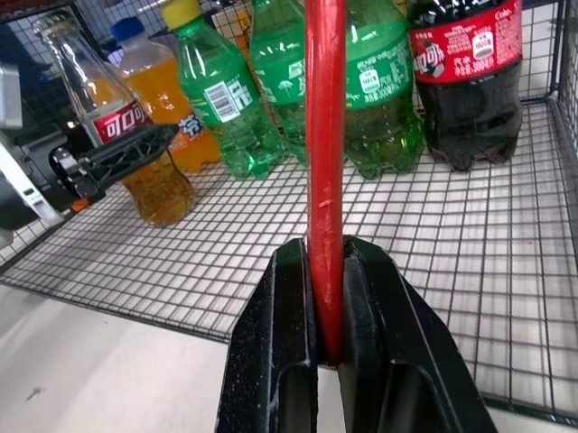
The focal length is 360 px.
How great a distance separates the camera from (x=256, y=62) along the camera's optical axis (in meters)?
0.28

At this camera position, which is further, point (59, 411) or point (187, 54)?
point (187, 54)

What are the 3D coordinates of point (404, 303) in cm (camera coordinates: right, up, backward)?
(2.2, -1.6, -6.6)

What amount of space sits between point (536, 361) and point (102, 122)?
0.992 ft

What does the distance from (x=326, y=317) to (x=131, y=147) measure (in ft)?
0.78

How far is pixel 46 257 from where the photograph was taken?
36.5cm

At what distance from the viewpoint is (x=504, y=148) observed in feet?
0.78

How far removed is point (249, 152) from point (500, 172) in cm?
20.1

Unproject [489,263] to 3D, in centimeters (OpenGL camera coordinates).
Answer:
(10.7, -2.5, -18.5)

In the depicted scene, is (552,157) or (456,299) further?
(552,157)

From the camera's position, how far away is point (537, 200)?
207 millimetres

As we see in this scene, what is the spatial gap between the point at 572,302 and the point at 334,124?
0.511 ft

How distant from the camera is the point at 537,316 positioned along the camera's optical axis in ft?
0.51

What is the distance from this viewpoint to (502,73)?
0.693 ft

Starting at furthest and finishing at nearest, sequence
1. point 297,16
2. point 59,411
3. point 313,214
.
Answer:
point 297,16 > point 59,411 > point 313,214

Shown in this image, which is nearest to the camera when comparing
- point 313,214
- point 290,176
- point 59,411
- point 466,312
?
point 313,214

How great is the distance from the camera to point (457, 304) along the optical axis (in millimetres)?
172

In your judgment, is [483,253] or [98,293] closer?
[483,253]

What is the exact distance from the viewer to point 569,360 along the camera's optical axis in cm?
13.7

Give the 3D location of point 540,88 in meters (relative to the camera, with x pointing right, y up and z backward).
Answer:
(0.205, 0.103, -0.281)

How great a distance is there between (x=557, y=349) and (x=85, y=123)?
0.32m

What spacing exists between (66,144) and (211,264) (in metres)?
0.13

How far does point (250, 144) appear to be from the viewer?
0.32 m
